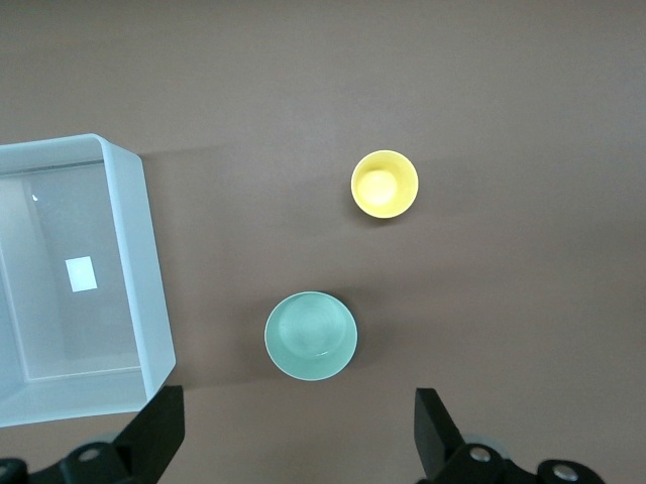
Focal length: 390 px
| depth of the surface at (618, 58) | 51 cm |
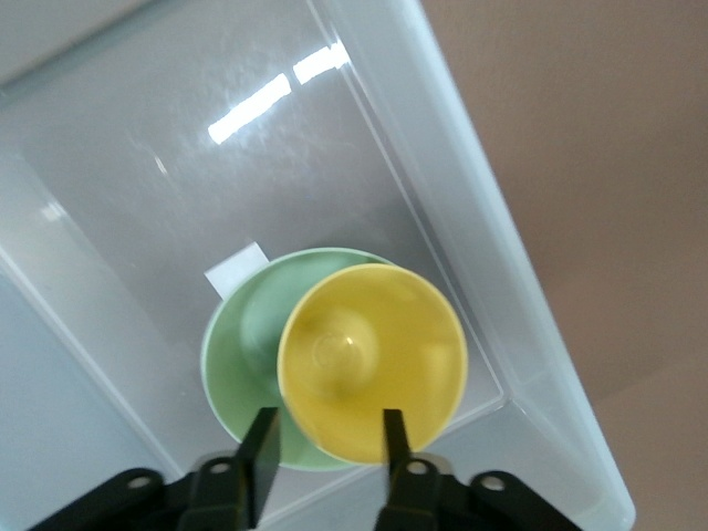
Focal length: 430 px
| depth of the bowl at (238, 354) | 24 cm |
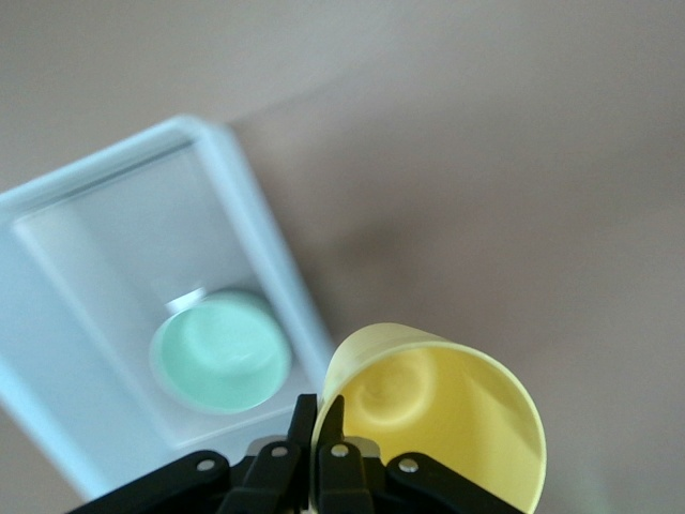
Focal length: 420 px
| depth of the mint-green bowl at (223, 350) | 43 cm |
